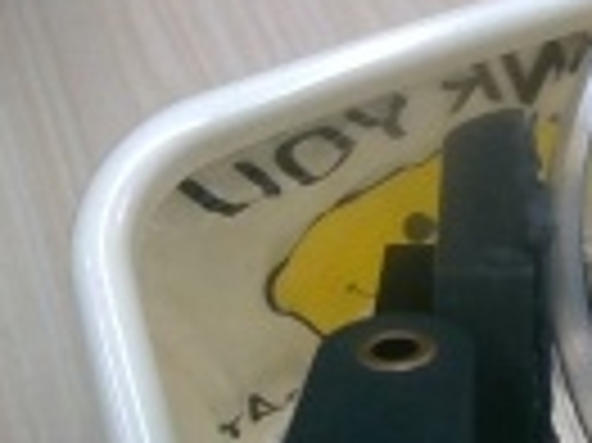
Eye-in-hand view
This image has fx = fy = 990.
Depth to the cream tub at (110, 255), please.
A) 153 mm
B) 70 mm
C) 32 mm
A)
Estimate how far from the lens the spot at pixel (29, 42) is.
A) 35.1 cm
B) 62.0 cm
A)
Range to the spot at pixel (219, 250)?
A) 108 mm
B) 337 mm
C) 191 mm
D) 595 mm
C)
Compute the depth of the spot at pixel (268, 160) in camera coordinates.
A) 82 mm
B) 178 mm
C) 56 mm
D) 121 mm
B)
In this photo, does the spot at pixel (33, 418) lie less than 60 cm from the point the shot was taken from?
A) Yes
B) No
A)
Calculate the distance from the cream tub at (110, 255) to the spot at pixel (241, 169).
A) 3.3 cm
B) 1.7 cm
A)
